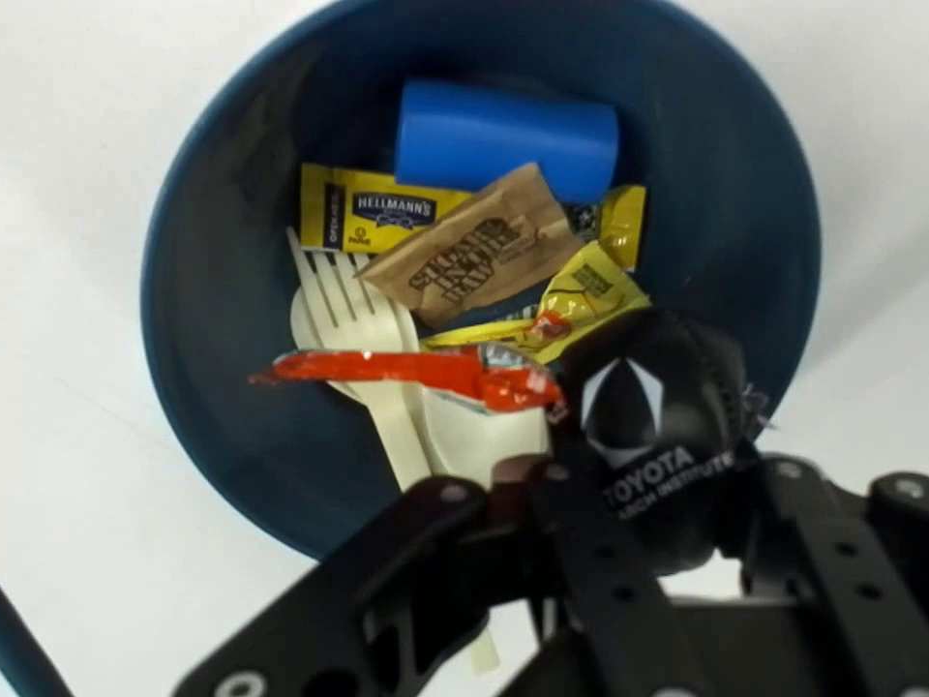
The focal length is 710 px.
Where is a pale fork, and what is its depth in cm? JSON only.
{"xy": [369, 334], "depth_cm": 21.2}
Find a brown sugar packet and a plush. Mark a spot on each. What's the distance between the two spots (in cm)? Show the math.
Brown sugar packet: pixel (474, 248), depth ≈ 20.4 cm
Plush: pixel (653, 425), depth ≈ 14.2 cm
Difference across the image ≈ 5.9 cm
Depth difference = 20.4 - 14.2 = 6.2 cm
Total distance = √(difference across the image² + depth difference²) = √(5.9² + 6.2²) = 8.6 cm
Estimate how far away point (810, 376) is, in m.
0.292
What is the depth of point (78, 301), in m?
0.225
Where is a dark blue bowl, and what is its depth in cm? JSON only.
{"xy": [201, 291], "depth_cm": 17.9}
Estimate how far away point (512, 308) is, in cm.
21.7
